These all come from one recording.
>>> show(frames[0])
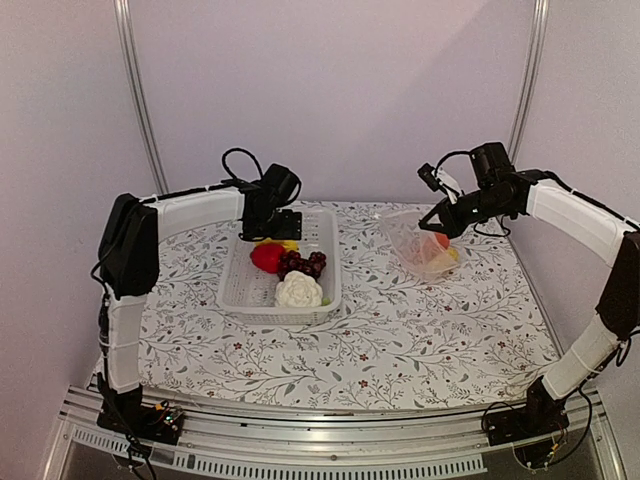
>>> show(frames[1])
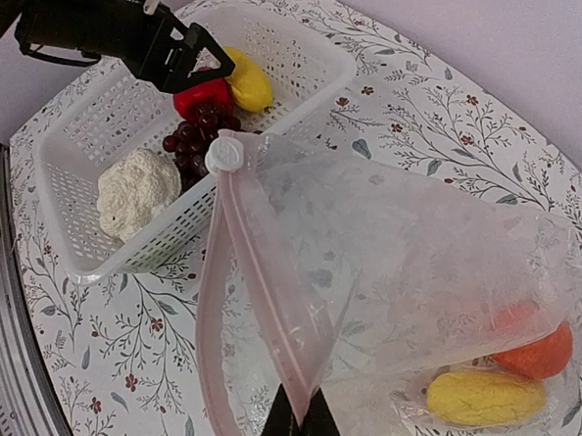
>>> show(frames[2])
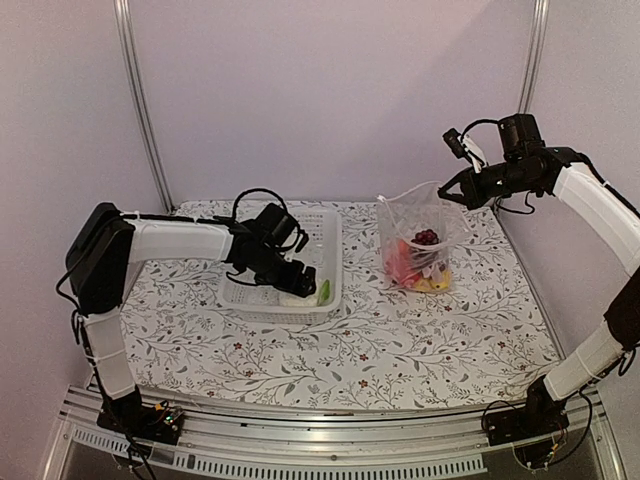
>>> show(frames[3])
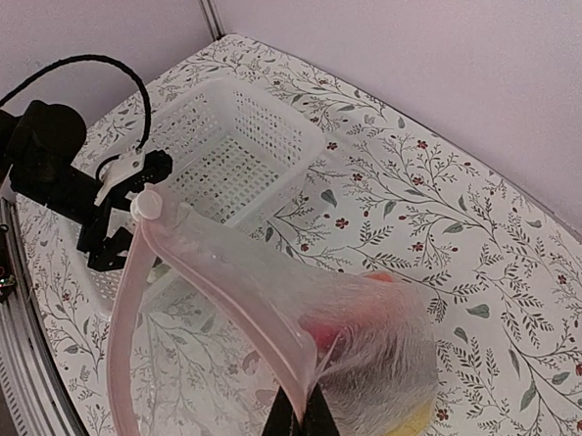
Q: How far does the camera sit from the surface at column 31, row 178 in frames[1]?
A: 47.4 cm
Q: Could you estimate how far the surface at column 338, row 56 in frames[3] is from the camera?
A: 57.9 cm
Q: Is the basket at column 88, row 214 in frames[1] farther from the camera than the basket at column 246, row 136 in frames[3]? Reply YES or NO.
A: NO
